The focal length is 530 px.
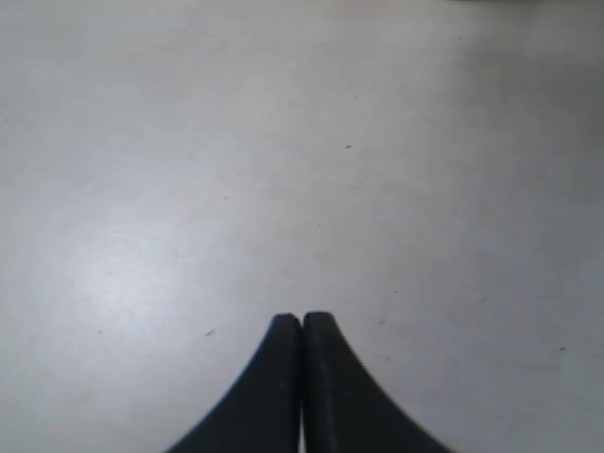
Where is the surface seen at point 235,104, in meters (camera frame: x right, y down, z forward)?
(-0.048, -0.089, 0.388)

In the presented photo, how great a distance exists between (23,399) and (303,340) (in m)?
0.300

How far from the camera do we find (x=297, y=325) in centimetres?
11.0

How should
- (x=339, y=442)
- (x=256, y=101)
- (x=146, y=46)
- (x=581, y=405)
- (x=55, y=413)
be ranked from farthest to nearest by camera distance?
(x=146, y=46), (x=256, y=101), (x=55, y=413), (x=581, y=405), (x=339, y=442)

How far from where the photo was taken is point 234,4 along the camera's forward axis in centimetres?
44.6

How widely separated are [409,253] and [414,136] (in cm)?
7.6

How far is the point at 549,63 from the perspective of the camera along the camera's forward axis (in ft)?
1.000

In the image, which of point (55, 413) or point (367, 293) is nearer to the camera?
point (367, 293)

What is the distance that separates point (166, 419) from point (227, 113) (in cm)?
21.0

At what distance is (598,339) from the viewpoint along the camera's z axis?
23.2 cm

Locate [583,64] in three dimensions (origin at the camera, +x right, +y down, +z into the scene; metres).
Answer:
(0.156, -0.090, 0.296)

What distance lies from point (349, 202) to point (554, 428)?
5.96 inches

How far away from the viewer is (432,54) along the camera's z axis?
340 millimetres

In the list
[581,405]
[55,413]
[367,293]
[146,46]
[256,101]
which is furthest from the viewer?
[146,46]

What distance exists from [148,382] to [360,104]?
0.694 ft

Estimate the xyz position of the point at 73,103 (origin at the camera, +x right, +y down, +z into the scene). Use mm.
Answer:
(-200, -108, 467)

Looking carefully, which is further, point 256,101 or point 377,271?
point 256,101

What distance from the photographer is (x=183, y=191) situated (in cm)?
36.6

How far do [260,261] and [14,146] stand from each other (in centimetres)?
28.8

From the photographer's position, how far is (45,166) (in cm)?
43.9

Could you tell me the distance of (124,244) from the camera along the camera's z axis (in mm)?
364

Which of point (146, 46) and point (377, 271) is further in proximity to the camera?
point (146, 46)

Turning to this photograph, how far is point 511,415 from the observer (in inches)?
9.10
